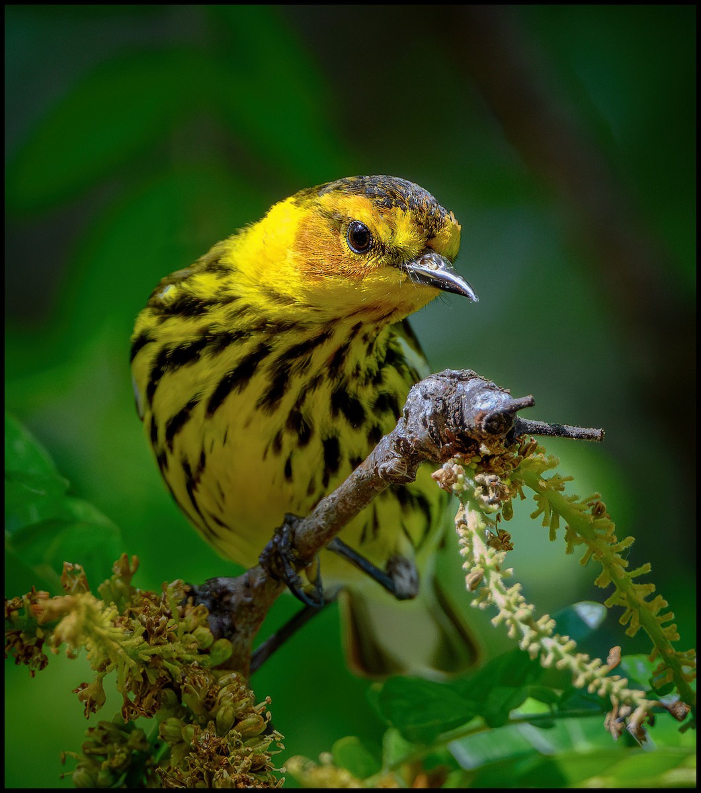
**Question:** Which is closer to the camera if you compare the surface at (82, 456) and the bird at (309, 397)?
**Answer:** bird at (309, 397)

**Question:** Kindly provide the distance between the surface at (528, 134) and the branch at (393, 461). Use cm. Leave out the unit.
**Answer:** 23.7

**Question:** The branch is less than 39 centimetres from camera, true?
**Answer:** yes

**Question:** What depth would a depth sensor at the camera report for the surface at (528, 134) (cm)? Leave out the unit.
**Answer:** 42.4

